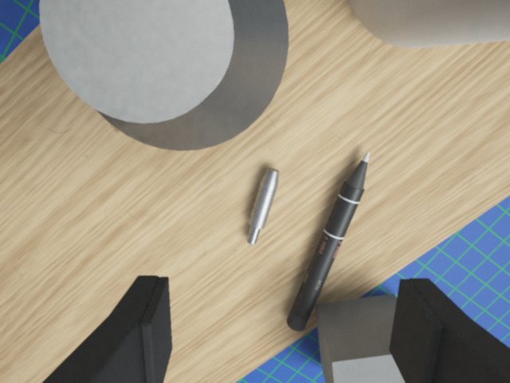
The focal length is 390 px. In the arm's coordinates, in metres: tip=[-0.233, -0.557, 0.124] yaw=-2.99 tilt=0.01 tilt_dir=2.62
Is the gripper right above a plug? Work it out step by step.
Plug: pixel (262, 204)
Where the gripper would land: (266, 202)
Gap right in the image: about -0.002 m
Gap up in the image: about -0.001 m
Image right, in the arm's axes = (cos(yaw), sin(yaw)) = (cos(-2.99), sin(-2.99)) = (-0.989, -0.151)
Image up, in the arm's axes = (-sin(yaw), cos(yaw)) = (0.151, -0.989)
Move = gap right * image right + gap up * image up = -0.002 * (-0.989, -0.151) + (-0.001) * (0.151, -0.989) = (0.002, 0.001) m
Target = tip + move = (-0.233, -0.557) + (0.002, 0.001) = (-0.231, -0.556) m
Distance to move = sqrt(0.002^2 + 0.001^2) = 0.002 m
Lined up (within 0.02 m)? 0.002 < 0.02, so yes
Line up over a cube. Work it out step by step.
Cube: pixel (357, 340)
Where the gripper would land: (266, 202)
Gap right in the image: about 0.046 m
Gap up in the image: about -0.063 m
Image right, in the arm's axes = (cos(yaw), sin(yaw)) = (cos(-2.99), sin(-2.99)) = (-0.989, -0.151)
Image up, in the arm's axes = (-sin(yaw), cos(yaw)) = (0.151, -0.989)
Move = gap right * image right + gap up * image up = 0.046 * (-0.989, -0.151) + (-0.063) * (0.151, -0.989) = (-0.055, 0.055) m
Target = tip + move = (-0.233, -0.557) + (-0.055, 0.055) = (-0.288, -0.502) m
Distance to move = sqrt((-0.055)^2 + 0.055^2) = 0.078 m
Already lined up (within 0.02 m)? 0.078 >= 0.02, so no
